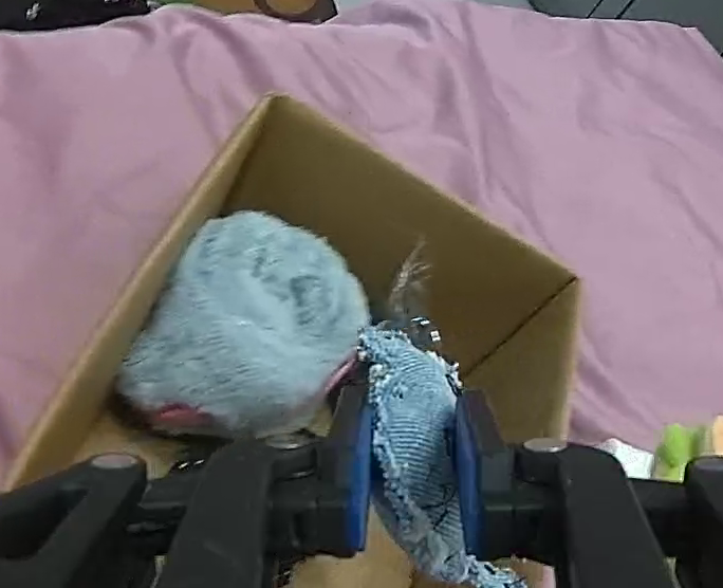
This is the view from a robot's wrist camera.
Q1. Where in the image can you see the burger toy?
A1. No burger toy in this image

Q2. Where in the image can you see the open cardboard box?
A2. (320, 172)

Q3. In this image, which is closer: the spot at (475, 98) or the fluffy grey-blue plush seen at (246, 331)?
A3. The fluffy grey-blue plush seen at (246, 331)

